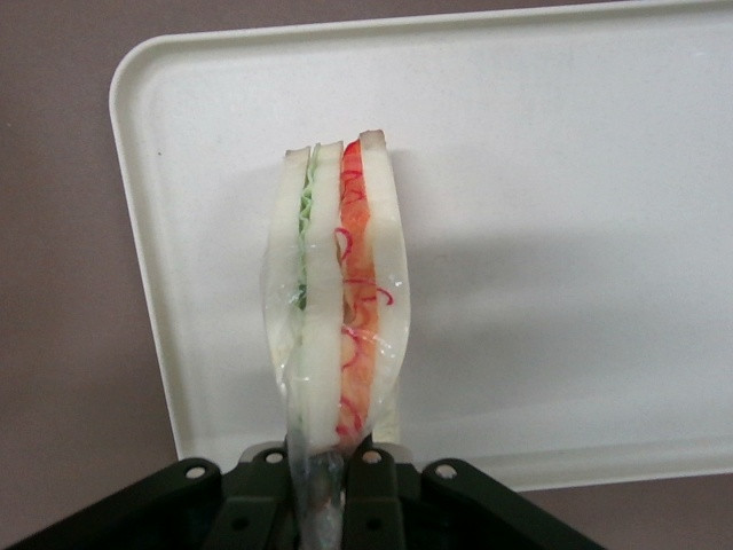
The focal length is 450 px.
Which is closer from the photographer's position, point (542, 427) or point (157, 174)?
point (157, 174)

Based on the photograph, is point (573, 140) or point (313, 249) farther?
point (573, 140)

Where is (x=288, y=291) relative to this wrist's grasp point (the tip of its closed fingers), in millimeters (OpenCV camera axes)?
(-13, -49, -25)

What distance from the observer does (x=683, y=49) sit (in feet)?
0.739

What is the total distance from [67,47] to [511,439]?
0.325 meters

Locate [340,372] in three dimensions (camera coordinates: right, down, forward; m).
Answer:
(-0.008, 0.027, 0.129)

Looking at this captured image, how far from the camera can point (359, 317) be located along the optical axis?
137 mm

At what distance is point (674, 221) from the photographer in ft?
0.804

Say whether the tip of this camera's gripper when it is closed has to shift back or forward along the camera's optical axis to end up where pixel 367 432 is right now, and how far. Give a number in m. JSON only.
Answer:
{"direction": "back", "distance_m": 0.036}

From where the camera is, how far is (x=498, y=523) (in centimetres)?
9.1

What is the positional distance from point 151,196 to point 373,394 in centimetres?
17.5

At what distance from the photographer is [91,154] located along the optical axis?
0.232 metres

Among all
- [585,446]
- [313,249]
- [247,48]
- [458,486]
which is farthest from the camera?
[585,446]

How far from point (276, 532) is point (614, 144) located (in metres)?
0.242

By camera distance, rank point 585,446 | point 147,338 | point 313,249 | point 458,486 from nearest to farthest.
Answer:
point 458,486
point 313,249
point 147,338
point 585,446

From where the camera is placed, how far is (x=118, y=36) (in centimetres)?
21.9

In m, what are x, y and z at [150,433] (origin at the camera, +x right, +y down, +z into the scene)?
(-0.133, 0.093, 0.269)

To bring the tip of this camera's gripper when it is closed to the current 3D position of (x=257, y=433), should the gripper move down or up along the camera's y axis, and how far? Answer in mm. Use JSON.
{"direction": "down", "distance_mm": 40}

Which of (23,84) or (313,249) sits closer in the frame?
(313,249)

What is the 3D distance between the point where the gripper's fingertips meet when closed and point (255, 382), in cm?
11.2

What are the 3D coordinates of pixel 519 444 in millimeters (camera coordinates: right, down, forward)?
(93, 101, 275)

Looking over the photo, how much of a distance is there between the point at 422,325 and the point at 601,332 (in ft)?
0.349

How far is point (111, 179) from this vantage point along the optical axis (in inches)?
9.26

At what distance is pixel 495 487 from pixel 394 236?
0.082 meters

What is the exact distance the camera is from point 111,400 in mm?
264

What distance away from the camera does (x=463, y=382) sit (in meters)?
0.264

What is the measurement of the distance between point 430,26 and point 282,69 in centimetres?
7.6
